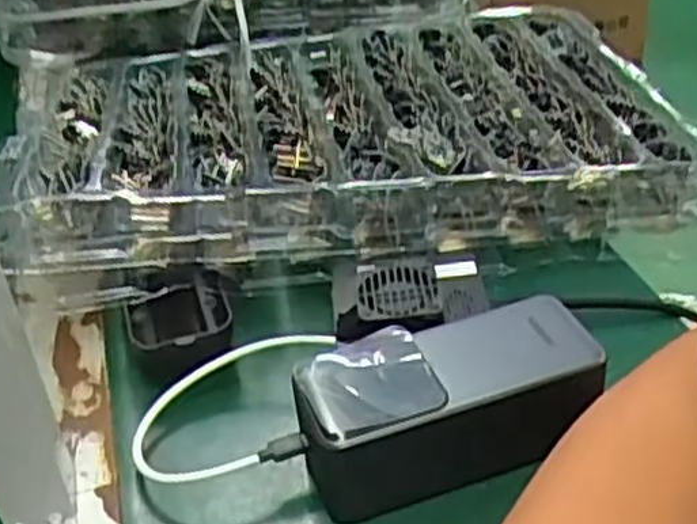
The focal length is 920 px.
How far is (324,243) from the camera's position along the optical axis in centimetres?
48.2

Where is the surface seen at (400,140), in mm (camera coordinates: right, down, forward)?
(30, -70, 538)

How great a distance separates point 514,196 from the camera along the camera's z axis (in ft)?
1.688

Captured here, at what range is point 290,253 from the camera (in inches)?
18.99

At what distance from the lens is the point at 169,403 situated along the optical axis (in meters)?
0.445

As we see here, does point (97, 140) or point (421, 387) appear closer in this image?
point (421, 387)

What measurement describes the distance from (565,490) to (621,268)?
243mm

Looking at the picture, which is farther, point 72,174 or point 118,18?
point 118,18

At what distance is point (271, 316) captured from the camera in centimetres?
50.2

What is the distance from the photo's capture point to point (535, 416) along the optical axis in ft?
1.295

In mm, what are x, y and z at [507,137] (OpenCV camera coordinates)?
(94, -73, 546)

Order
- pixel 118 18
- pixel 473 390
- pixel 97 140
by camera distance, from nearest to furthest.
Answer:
pixel 473 390 → pixel 97 140 → pixel 118 18

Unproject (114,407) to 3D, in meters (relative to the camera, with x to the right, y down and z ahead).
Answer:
(-0.116, 0.073, 0.458)

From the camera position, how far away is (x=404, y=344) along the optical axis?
15.74 inches

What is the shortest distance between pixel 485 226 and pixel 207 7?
14.34 inches

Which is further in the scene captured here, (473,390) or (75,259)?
(75,259)

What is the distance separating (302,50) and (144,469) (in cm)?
37.9

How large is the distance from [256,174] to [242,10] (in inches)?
11.71

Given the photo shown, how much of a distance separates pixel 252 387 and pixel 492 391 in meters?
0.137

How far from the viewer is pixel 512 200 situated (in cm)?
51.5

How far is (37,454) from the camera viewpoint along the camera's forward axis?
0.385 metres

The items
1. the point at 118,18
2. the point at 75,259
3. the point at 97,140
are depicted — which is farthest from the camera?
the point at 118,18

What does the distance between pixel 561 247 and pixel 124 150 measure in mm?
252
